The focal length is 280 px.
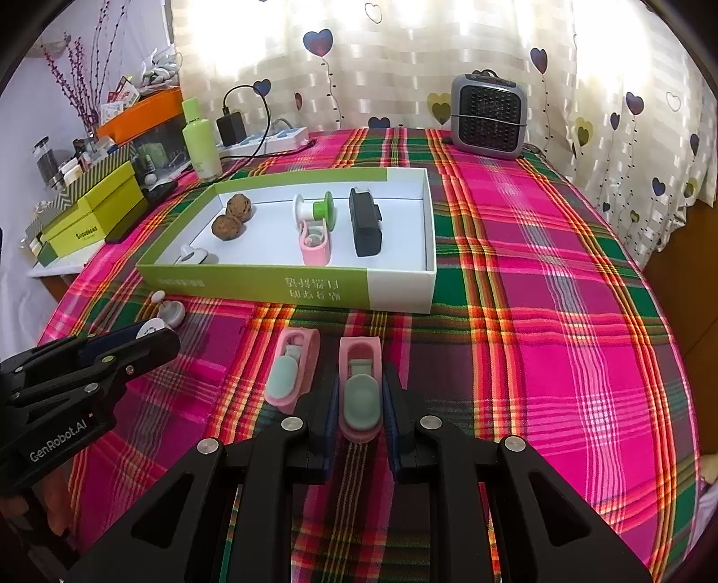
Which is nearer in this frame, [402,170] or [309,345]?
[309,345]

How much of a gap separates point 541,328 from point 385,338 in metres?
0.102

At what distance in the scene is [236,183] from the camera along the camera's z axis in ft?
0.879

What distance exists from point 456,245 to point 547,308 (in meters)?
0.087

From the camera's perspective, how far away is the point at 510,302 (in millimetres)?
165

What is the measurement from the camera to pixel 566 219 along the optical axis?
229 millimetres

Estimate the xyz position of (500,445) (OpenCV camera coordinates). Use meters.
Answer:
(0.041, 0.041, 0.063)

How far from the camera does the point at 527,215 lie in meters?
0.233

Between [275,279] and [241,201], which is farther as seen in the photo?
[241,201]

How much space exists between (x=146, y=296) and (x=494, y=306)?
293mm

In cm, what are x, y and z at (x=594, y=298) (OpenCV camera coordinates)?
(18.6, -0.3, 15.7)

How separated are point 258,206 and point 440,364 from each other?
9.77 inches

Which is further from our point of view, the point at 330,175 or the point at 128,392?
the point at 330,175

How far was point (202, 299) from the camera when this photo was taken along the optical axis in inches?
7.67

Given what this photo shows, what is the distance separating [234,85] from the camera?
0.453 metres

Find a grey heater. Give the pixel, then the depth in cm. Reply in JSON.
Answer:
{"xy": [487, 117], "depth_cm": 30.0}

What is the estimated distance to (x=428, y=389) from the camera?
0.135 meters

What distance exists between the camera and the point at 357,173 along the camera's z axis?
0.803 feet
